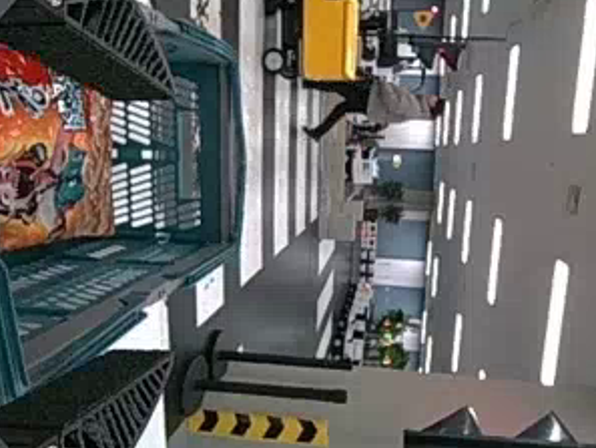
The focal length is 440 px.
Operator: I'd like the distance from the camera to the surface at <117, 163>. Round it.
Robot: 0.47m
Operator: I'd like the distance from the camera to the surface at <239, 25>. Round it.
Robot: 2.95m
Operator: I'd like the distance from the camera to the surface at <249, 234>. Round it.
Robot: 3.41m
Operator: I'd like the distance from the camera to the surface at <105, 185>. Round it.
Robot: 0.43m
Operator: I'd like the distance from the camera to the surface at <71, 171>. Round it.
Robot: 0.37m
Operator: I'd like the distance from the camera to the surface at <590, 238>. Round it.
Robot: 3.28m
